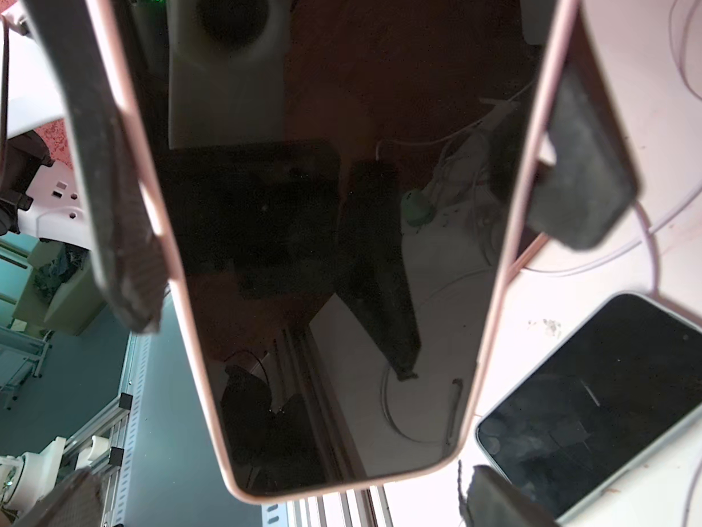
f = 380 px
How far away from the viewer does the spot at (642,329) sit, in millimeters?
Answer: About 298 mm
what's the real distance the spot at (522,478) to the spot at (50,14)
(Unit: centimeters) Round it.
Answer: About 34 cm
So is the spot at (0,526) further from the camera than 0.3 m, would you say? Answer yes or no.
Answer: Yes
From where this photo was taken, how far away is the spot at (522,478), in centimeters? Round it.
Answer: About 30 cm
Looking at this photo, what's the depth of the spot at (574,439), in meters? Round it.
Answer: About 0.29 m
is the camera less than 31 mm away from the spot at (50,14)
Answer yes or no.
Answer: No
